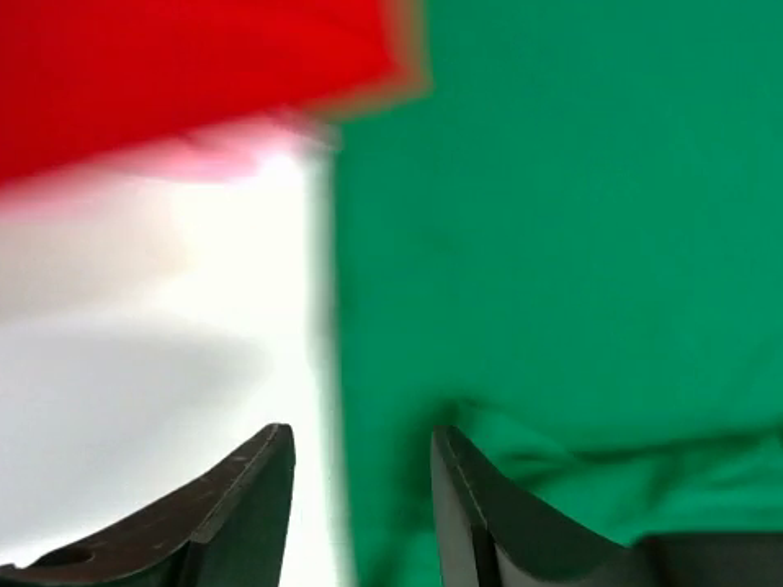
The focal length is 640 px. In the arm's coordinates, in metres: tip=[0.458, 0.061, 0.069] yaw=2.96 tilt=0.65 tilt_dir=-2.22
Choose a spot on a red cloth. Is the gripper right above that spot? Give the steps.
Red cloth: at (0, 74)
Spot straight below the gripper: (305, 363)
Error right in the image ≈ -0.073 m
Error up in the image ≈ 0.083 m
Image right, in the arm's axes = (cos(yaw), sin(yaw)) = (cos(2.96), sin(2.96)) = (-0.984, 0.181)
Image up, in the arm's axes = (-sin(yaw), cos(yaw)) = (-0.181, -0.984)
Move = error right × image right + error up × image up = -0.073 × (-0.984, 0.181) + 0.083 × (-0.181, -0.984) = (0.057, -0.095) m
Target = tip + move = (0.458, 0.061) + (0.057, -0.095) = (0.515, -0.034) m
Distance to move = √(0.057² + (-0.095)²) = 0.111 m
Lined up (within 0.02 m)? 0.111 ≥ 0.02, so no
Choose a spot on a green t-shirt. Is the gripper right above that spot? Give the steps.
Green t-shirt: at (621, 246)
Spot straight below the gripper: (305, 363)
Error right in the image ≈ 0.117 m
Error up in the image ≈ 0.032 m
Image right, in the arm's axes = (cos(yaw), sin(yaw)) = (cos(2.96), sin(2.96)) = (-0.984, 0.181)
Image up, in the arm's axes = (-sin(yaw), cos(yaw)) = (-0.181, -0.984)
Move = error right × image right + error up × image up = 0.117 × (-0.984, 0.181) + 0.032 × (-0.181, -0.984) = (-0.121, -0.010) m
Target = tip + move = (0.458, 0.061) + (-0.121, -0.010) = (0.337, 0.051) m
Distance to move = √((-0.121)² + (-0.010)²) = 0.121 m
Lined up (within 0.02 m)? 0.121 ≥ 0.02, so no
